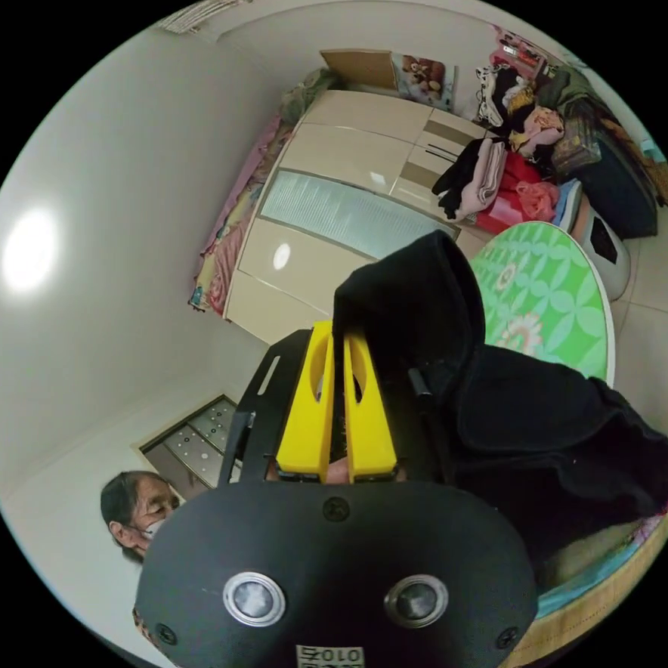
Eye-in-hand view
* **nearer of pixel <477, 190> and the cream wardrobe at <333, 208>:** pixel <477, 190>
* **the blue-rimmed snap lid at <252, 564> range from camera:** not in the image
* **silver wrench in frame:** no
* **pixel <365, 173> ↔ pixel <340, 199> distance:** 0.27 meters
